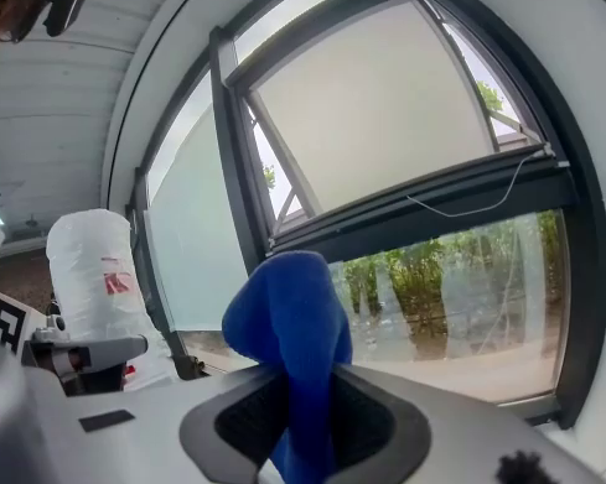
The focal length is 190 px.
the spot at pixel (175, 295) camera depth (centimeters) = 138.4
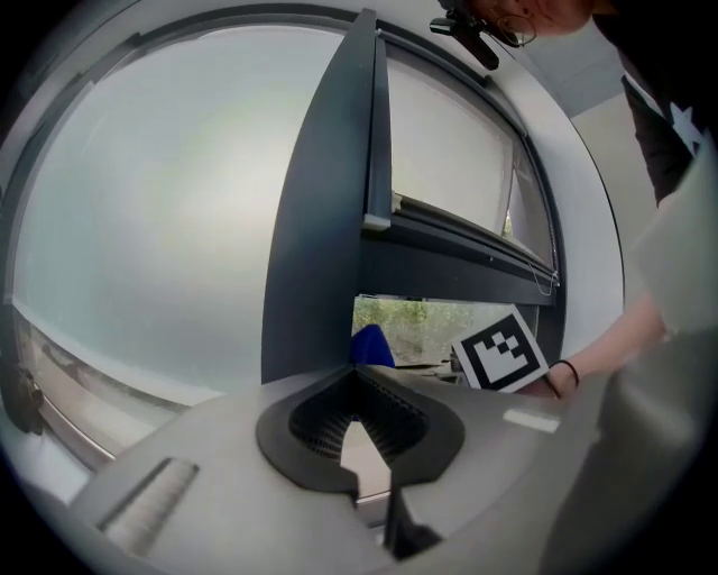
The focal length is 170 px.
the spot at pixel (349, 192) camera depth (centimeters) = 15.8
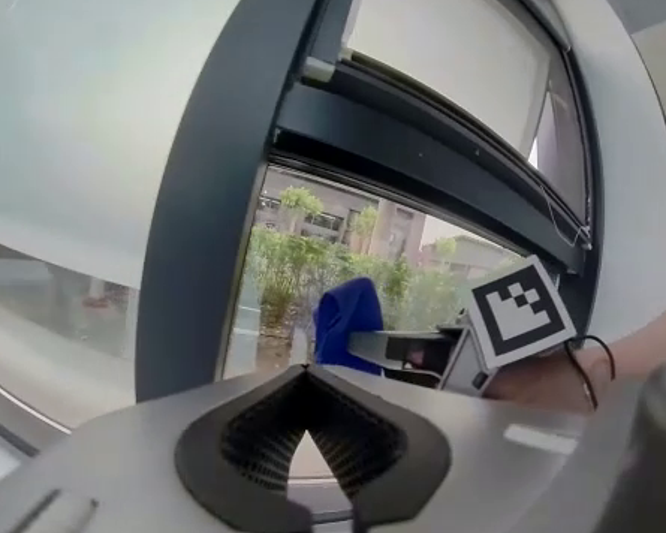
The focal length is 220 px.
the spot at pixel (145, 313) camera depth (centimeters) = 16.2
